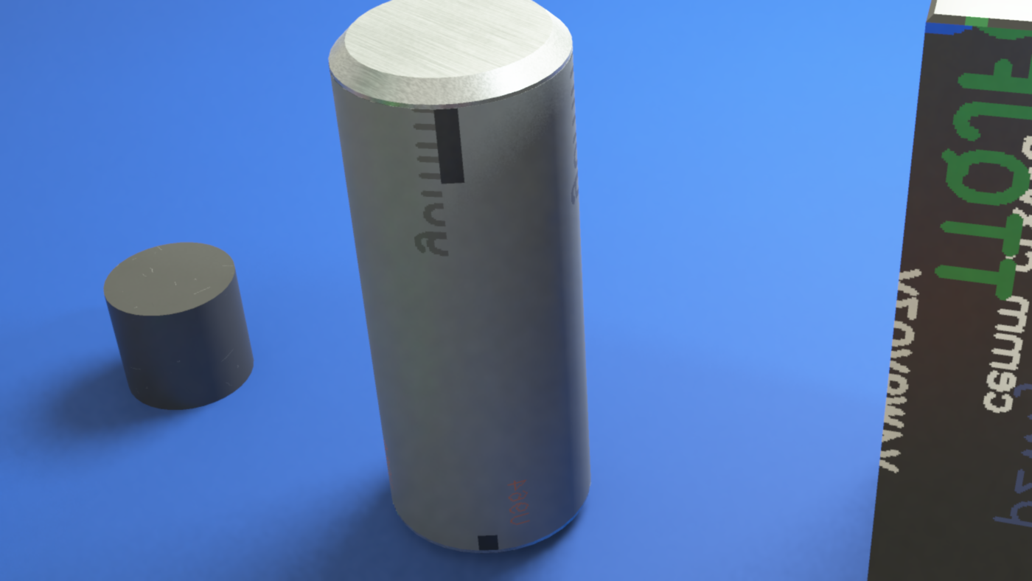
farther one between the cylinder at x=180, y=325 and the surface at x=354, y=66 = the cylinder at x=180, y=325
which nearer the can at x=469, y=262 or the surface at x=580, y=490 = the can at x=469, y=262
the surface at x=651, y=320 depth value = 454 millimeters
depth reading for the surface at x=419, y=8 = 329 millimeters
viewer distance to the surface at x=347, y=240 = 503 millimeters
